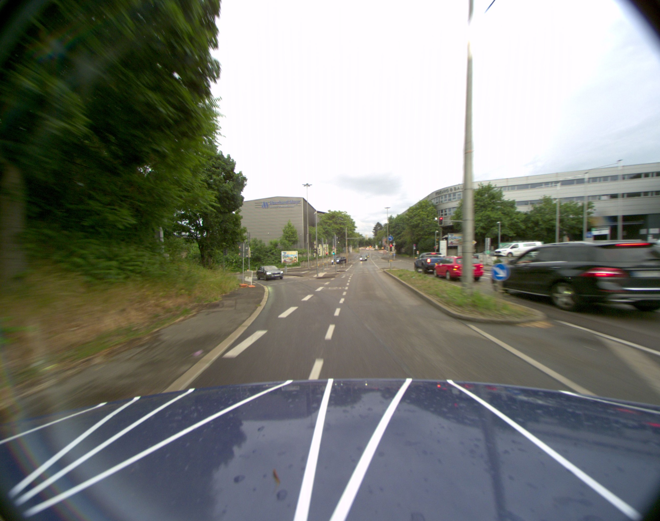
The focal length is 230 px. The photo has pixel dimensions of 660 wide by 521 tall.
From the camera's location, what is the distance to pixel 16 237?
4018mm

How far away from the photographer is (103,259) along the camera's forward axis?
21.3 ft

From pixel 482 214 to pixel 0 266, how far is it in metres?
56.3

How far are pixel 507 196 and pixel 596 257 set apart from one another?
58.4 meters

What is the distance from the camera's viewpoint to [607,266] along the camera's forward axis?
5.13 meters

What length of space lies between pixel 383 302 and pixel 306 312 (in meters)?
2.77

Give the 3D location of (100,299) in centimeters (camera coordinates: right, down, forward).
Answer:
(-513, 80, 516)

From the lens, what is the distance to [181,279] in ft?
28.5

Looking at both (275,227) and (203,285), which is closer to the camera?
(203,285)

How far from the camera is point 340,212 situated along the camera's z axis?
67600 millimetres

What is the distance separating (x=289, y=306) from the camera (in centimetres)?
905

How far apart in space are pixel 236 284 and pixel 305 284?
15.0 feet

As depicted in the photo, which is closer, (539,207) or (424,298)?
(424,298)

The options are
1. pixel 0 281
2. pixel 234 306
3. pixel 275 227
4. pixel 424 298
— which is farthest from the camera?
pixel 275 227

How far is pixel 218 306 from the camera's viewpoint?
28.9 ft

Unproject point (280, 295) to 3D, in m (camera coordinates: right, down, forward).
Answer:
(-2.68, 1.72, 12.15)

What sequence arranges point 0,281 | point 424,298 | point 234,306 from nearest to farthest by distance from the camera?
point 0,281 < point 424,298 < point 234,306

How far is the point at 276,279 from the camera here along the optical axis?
23.7 m

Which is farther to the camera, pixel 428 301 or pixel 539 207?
pixel 539 207

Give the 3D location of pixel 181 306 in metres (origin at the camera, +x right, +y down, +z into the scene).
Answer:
(-5.24, 1.52, 8.09)

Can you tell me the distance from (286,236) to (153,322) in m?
48.4

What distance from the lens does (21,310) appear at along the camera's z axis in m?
3.75

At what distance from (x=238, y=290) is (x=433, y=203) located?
58178 millimetres
